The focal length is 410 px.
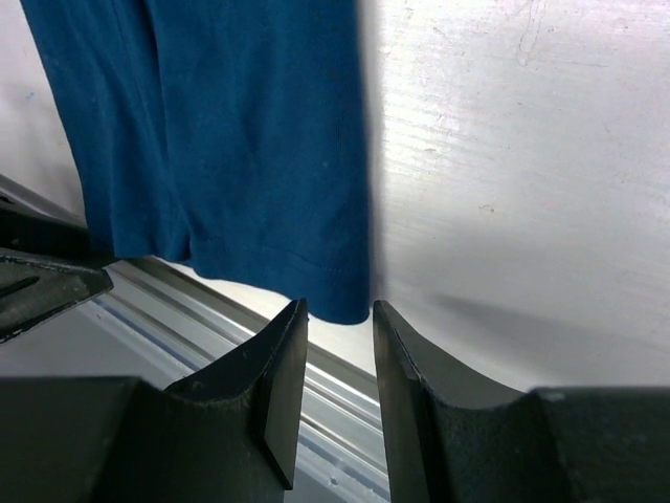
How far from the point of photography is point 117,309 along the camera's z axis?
0.329m

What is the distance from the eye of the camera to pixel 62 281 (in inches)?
8.94

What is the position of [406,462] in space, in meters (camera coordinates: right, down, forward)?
(0.012, 0.037, 0.075)

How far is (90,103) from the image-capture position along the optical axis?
0.765ft

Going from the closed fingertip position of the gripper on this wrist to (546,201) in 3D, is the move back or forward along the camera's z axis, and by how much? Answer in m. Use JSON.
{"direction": "back", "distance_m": 0.026}

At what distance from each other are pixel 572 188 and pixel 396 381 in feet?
0.255

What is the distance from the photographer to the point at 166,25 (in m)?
0.171

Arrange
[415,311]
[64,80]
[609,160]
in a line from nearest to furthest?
1. [609,160]
2. [415,311]
3. [64,80]

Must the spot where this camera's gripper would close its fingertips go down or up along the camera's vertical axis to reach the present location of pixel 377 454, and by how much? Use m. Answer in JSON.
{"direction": "down", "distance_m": 0.086}

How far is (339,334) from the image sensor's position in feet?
0.647

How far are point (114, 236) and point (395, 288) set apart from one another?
0.561ft

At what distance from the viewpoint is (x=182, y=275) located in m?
0.257

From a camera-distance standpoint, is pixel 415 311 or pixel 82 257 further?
pixel 82 257

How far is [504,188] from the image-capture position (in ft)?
0.422

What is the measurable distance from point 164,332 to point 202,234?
126 mm

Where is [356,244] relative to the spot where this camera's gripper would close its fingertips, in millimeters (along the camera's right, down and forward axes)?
(7, -23, 14)

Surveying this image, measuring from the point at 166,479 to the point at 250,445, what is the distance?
0.021 m

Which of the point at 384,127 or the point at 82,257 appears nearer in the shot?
the point at 384,127

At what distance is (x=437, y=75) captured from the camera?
0.415 ft

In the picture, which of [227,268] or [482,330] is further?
[227,268]

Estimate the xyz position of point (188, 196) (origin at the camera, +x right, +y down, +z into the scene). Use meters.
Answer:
(-0.076, -0.030, 0.202)

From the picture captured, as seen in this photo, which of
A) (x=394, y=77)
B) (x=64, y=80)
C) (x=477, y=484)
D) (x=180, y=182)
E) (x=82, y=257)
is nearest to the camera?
(x=477, y=484)

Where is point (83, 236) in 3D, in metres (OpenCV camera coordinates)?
(-0.179, -0.015, 0.280)

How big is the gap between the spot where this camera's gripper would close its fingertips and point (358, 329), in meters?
0.043

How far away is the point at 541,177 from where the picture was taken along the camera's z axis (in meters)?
0.121

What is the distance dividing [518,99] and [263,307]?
16.0 cm

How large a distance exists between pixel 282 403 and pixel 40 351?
0.565 m
